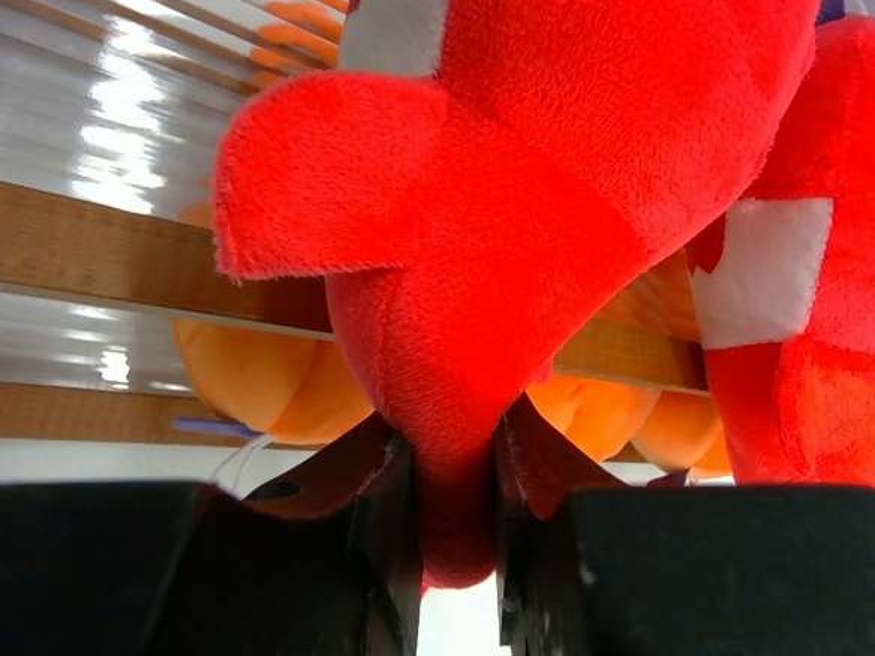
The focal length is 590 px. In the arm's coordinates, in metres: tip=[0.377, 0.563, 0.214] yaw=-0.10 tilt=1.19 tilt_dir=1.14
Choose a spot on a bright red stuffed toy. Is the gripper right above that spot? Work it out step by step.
Bright red stuffed toy: at (510, 162)
Where the gripper would land: (343, 389)
Gap right in the picture ≈ -0.025 m (as if seen from straight overhead; perspective puts the point's pixel right of the landing spot)
Gap up in the picture ≈ 0.033 m
Picture right, in the arm's axes = (cos(yaw), sin(yaw)) = (cos(-0.10), sin(-0.10)) = (0.995, -0.100)
Picture up, in the arm's axes = (-sin(yaw), cos(yaw)) = (0.100, 0.995)
Move = gap right × picture right + gap up × picture up = -0.025 × (0.995, -0.100) + 0.033 × (0.100, 0.995) = (-0.022, 0.035) m
New position = tip + move = (0.377, 0.563) + (-0.022, 0.035) = (0.355, 0.598) m
Length of the move = √((-0.022)² + 0.035²) = 0.041 m
Lined up (within 0.02 m)? 0.041 ≥ 0.02, so no
